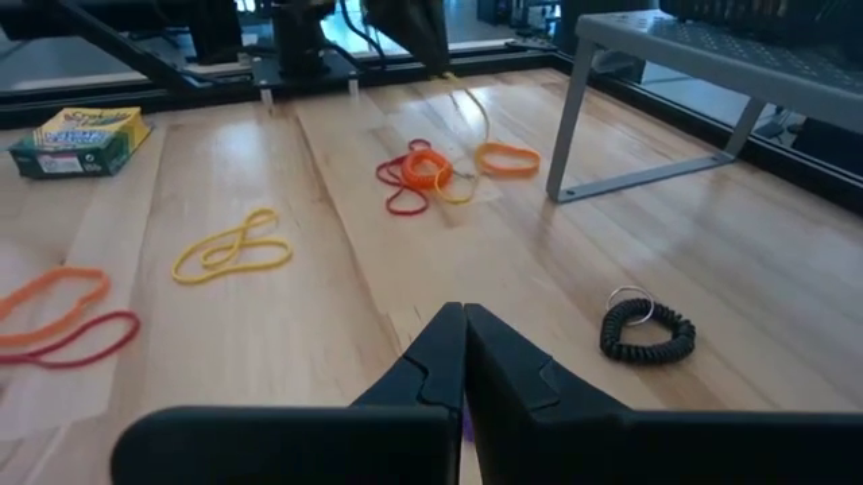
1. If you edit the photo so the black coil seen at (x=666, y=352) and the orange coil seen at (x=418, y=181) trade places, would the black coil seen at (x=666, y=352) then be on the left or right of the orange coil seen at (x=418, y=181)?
left
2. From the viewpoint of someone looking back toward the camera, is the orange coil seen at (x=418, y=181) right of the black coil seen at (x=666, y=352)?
yes
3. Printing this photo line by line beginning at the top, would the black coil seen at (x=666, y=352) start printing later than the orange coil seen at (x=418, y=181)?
yes
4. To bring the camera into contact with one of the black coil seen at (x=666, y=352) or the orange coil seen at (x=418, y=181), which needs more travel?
the orange coil
